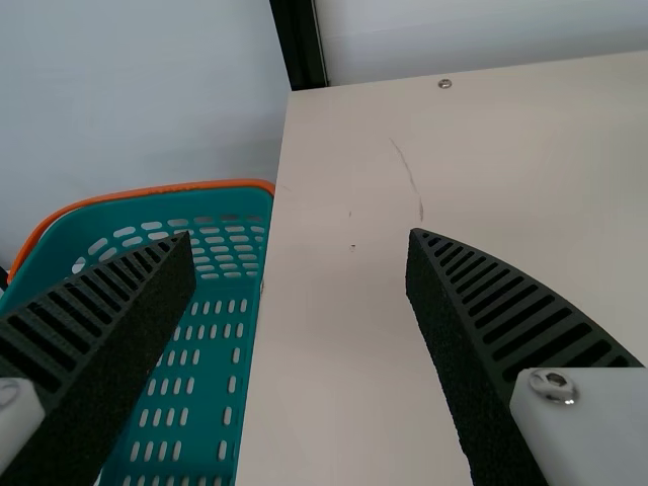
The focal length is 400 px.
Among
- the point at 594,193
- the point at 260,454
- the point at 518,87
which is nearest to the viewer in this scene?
the point at 260,454

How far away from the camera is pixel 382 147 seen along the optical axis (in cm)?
37.5

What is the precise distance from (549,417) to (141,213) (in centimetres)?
48.7

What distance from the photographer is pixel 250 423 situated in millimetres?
247

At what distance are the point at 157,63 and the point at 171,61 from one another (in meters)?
0.019

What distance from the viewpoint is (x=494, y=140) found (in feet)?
1.177

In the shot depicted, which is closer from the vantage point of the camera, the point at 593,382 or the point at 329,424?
the point at 593,382

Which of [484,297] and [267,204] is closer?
[484,297]

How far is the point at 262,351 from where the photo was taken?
27.4cm

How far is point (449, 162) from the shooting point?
1.150 feet

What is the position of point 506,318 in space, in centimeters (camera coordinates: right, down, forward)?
(4.1, 1.8, 8.8)

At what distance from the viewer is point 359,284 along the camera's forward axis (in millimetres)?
293

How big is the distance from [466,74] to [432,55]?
5.9 cm

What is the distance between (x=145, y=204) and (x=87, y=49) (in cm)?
19.9

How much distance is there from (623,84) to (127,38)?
0.530 m

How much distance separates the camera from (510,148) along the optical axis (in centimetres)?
35.0

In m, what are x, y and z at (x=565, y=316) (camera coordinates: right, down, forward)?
(0.055, 0.018, 0.089)

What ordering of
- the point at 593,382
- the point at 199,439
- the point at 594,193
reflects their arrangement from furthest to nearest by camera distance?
the point at 199,439 → the point at 594,193 → the point at 593,382

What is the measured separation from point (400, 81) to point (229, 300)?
368 millimetres

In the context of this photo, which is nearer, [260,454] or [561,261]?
[260,454]

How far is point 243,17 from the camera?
0.434 metres

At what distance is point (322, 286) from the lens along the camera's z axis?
11.70 inches

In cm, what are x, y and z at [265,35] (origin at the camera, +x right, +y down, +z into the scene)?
(-6.7, -23.0, 45.0)
